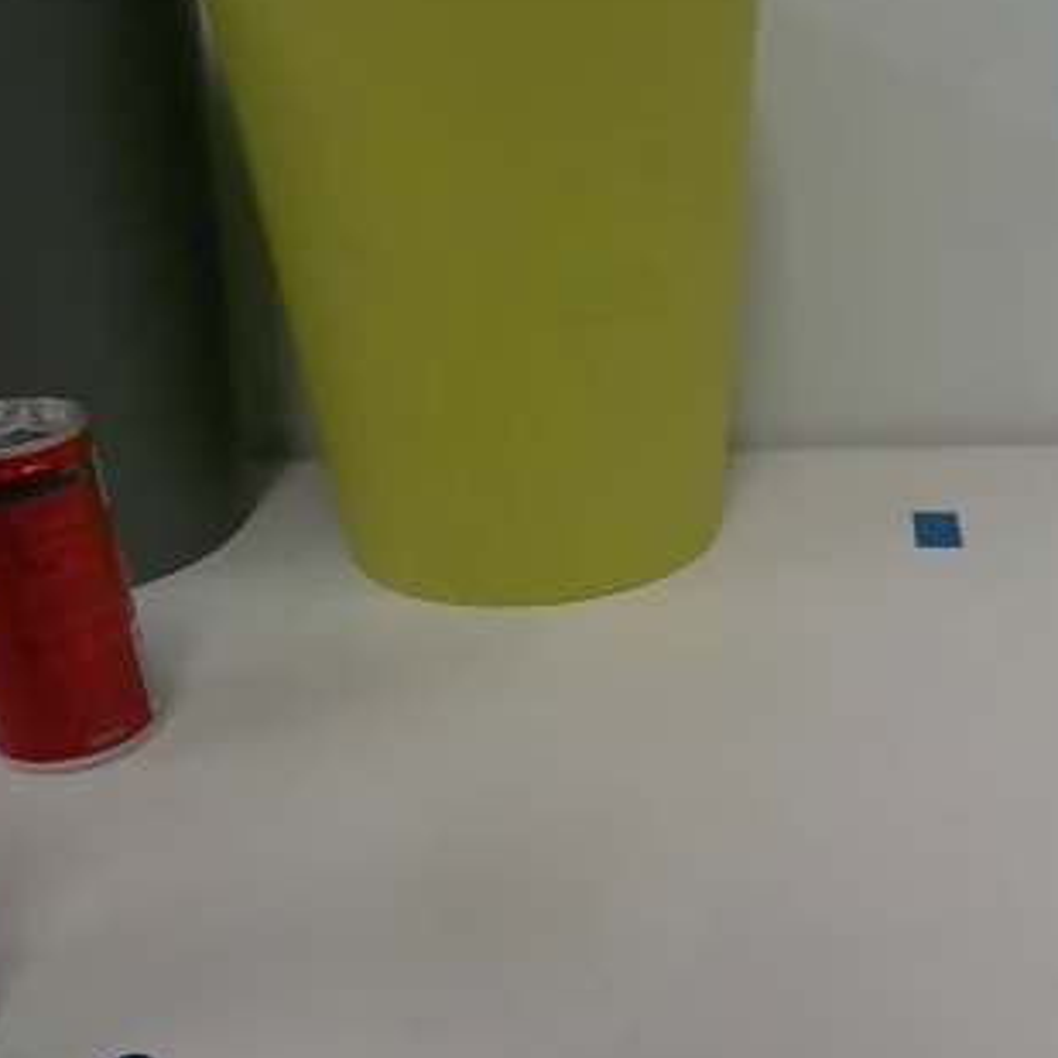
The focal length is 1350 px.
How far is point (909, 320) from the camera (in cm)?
62.9
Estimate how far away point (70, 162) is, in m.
0.46
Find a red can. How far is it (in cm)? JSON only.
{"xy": [18, 532], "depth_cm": 38.1}
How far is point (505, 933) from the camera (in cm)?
34.5
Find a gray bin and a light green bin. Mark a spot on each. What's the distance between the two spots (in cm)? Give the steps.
Gray bin: at (8, 166), depth ≈ 44.7 cm
Light green bin: at (505, 227), depth ≈ 43.4 cm
Difference across the image ≈ 17.0 cm
Depth difference = 44.7 − 43.4 = 1.3 cm
Straight-line distance = √(difference across the image² + depth difference²) = √(17.0² + 1.3²) = 17.0 cm
